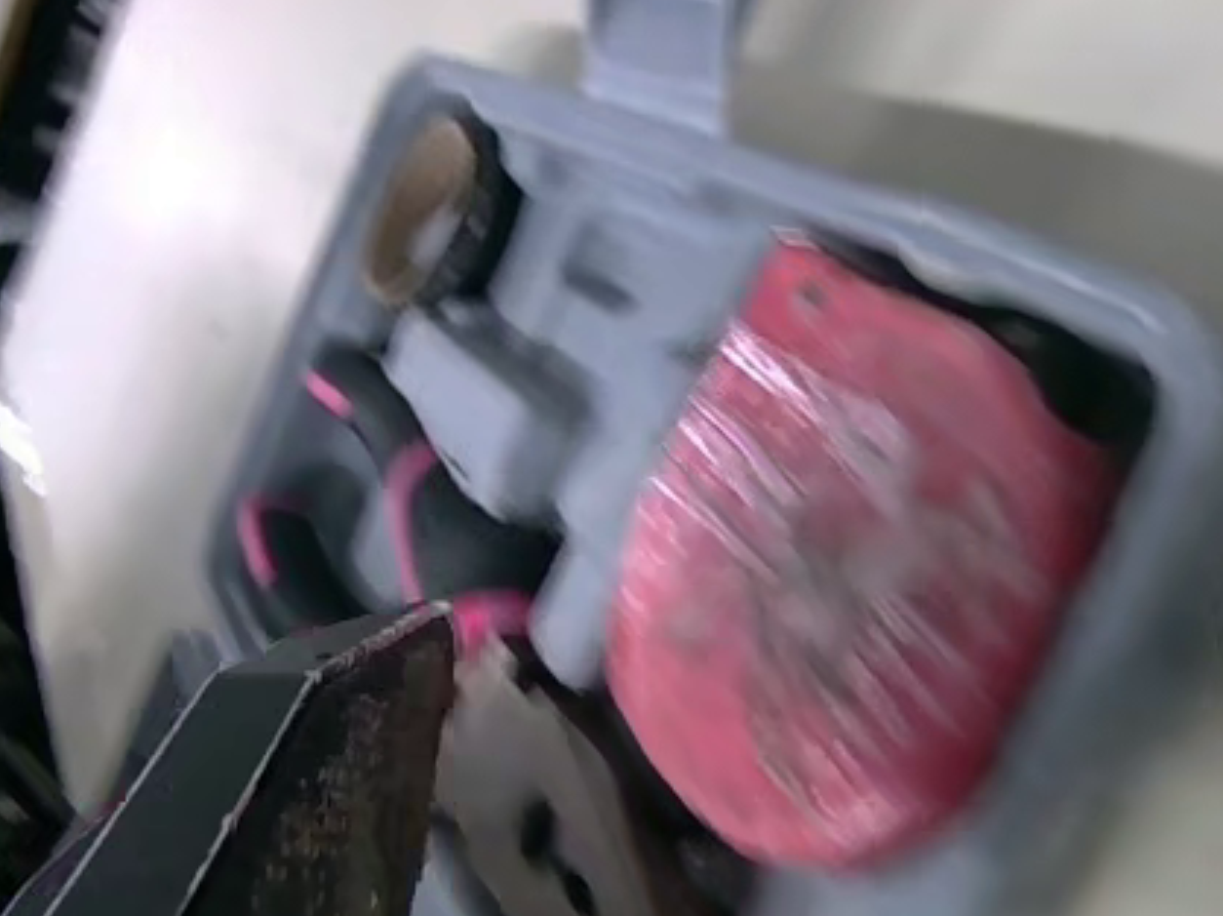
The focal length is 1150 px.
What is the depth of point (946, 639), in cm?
10.0
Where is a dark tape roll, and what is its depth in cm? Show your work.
Location: (452, 200)
Edges: (408, 302), (485, 128)
Span in the image = sqrt((485 - 408)^2 + (302 - 128)^2) = 190 px
True span ≈ 3.3 cm
Depth = focal length * true span / span in the image = 1150 * 3.3 / 190 = 20.0 cm
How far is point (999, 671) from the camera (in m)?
0.095
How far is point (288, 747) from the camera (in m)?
0.066
